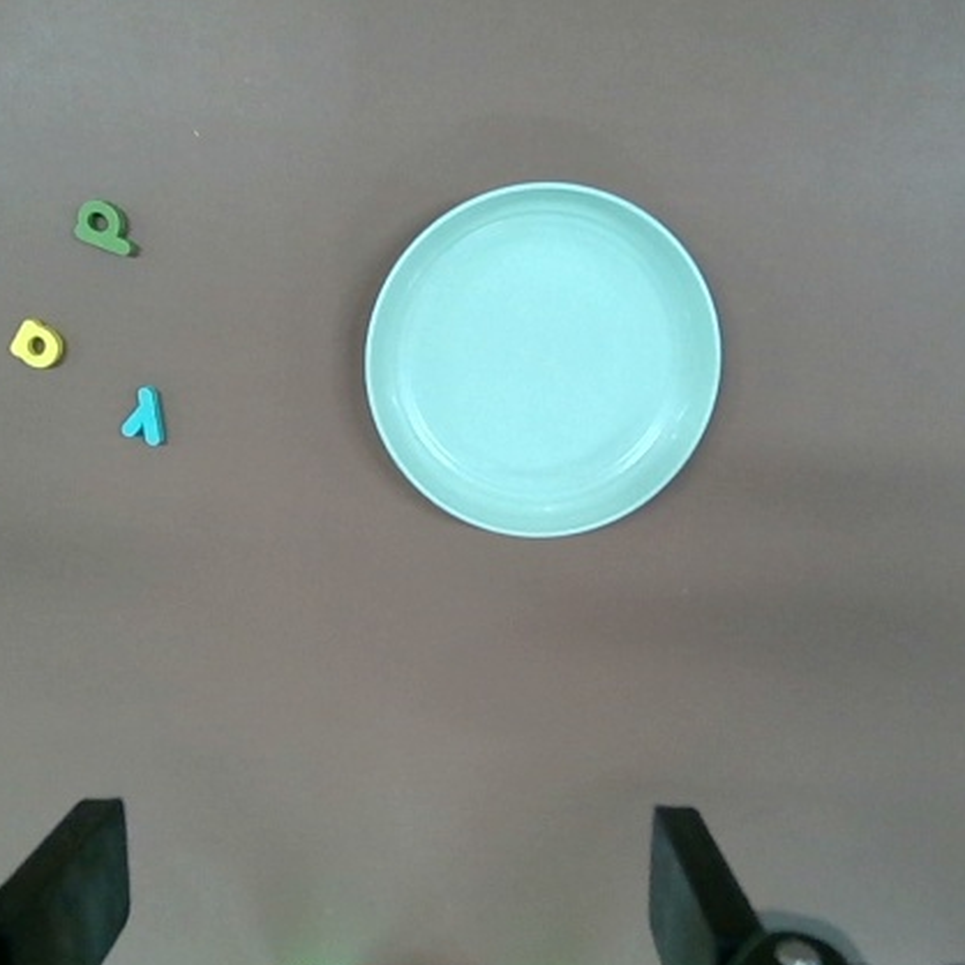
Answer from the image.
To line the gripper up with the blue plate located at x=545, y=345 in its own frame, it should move 66 millimetres right and 108 millimetres up.
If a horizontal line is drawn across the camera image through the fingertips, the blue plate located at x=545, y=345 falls above it.
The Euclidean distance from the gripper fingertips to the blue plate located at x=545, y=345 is 389 millimetres.
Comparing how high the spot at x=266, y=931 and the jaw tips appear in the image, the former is lower.
